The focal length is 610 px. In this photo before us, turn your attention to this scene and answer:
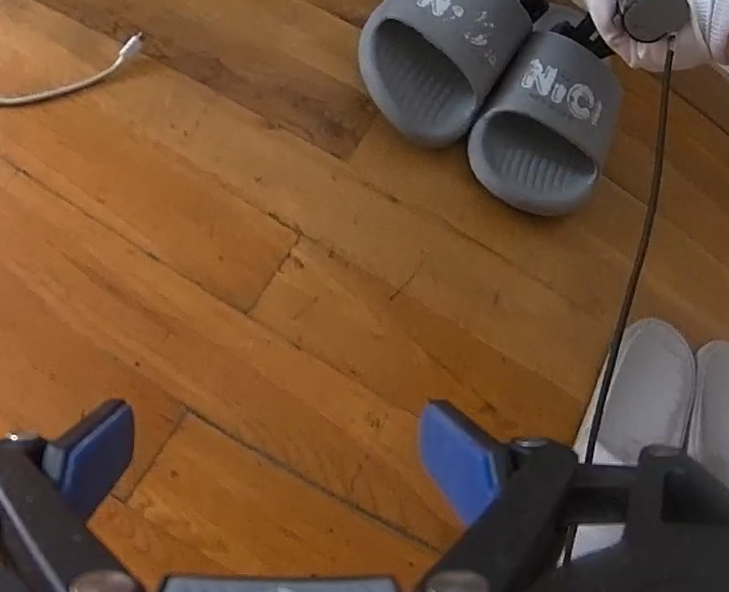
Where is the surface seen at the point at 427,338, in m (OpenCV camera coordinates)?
(0.038, 0.025, 0.352)

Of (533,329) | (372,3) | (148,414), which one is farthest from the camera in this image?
(372,3)

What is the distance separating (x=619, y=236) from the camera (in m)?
0.428

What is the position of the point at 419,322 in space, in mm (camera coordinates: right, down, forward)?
(33, 16, 354)

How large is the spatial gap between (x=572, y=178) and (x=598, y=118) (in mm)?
47

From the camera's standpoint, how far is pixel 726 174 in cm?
50.1

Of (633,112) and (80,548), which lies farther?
(633,112)

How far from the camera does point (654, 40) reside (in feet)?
1.009

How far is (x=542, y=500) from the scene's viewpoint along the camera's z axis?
0.082 meters

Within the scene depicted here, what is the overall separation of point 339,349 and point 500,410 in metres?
0.105

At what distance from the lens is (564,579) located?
6.1 cm

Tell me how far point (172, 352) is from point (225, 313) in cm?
3.8

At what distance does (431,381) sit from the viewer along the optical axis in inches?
13.47

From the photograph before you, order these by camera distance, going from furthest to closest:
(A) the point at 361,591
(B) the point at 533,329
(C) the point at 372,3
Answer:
(C) the point at 372,3, (B) the point at 533,329, (A) the point at 361,591

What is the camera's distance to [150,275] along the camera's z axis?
1.039ft

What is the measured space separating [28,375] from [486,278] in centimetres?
28.2

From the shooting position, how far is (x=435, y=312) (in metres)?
0.359

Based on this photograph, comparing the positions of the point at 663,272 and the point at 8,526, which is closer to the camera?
the point at 8,526

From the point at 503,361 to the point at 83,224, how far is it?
26.8 centimetres

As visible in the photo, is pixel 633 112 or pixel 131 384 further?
pixel 633 112

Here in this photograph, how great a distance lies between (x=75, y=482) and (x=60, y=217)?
268 millimetres

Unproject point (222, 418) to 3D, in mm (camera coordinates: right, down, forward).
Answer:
(-73, 65, 300)

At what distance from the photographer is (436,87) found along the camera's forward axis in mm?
390
